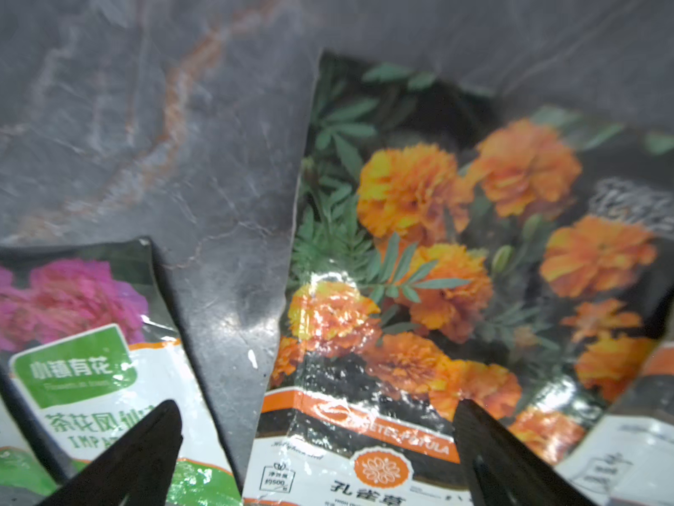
| farther item, the spot at pixel (4,306) vs the spot at pixel (305,36) | the spot at pixel (4,306) |
| distance camera to the spot at pixel (285,18) | 7 cm |
| the spot at pixel (597,327) distance to camera | 9 cm |
| the spot at pixel (593,424) observed depth | 10 cm |
| the spot at pixel (255,103) depth | 8 cm |
| Distance (the spot at pixel (286,224), the spot at pixel (285,18)) | 5 cm |
| camera depth of the spot at pixel (286,224) | 9 cm |
